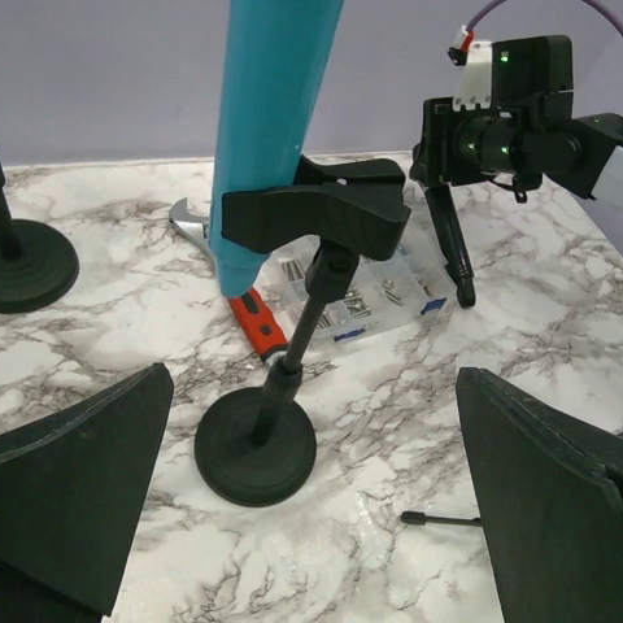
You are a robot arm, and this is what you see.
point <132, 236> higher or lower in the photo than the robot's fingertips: Higher.
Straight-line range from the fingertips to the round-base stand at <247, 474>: 31.4 centimeters.
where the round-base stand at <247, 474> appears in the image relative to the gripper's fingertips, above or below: Below.
